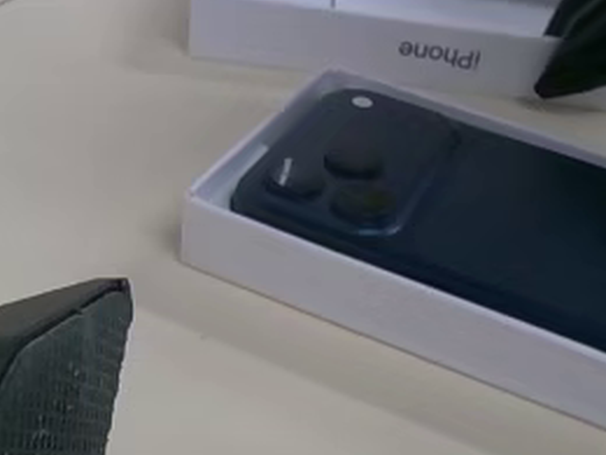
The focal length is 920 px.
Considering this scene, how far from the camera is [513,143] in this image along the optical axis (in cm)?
27.1

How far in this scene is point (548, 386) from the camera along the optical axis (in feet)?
0.684

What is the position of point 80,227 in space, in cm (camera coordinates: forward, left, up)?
(24.8, 5.9, 0.0)

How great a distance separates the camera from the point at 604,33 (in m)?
0.306

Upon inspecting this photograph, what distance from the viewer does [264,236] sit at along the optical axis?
221 millimetres

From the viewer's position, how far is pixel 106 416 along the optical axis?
0.318 feet

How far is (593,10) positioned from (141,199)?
17.0cm

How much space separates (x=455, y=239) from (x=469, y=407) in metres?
0.042

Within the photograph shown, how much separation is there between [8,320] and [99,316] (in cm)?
1.3

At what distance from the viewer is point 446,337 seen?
0.214m

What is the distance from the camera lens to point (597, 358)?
198mm

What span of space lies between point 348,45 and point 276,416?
6.62 inches

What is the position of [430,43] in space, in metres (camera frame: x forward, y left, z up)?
(0.328, -0.046, 0.066)

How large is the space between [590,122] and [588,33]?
4.0cm

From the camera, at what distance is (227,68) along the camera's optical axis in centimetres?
33.5

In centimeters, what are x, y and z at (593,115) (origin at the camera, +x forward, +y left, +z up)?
(34.2, -11.0, 4.2)

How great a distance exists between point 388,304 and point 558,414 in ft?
0.156

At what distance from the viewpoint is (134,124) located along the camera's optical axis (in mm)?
296
